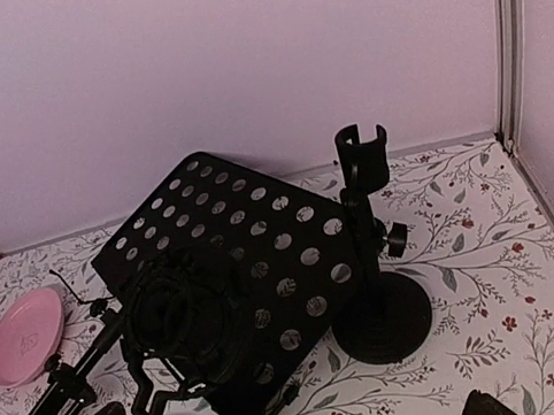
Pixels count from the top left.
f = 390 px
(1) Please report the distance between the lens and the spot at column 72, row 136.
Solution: about 61cm
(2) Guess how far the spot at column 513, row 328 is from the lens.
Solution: about 35cm
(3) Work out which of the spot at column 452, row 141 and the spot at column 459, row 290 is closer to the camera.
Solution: the spot at column 459, row 290
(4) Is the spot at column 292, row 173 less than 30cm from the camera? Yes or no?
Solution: no
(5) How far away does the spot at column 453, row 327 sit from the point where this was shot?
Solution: about 37cm
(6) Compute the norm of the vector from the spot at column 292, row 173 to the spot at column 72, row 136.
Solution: about 39cm
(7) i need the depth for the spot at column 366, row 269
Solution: about 34cm
